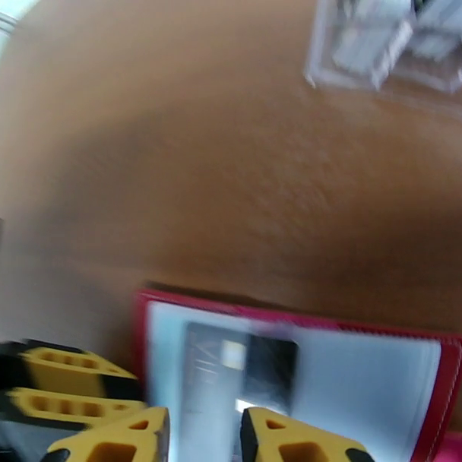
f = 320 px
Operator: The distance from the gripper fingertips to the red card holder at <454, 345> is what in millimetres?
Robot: 92 millimeters
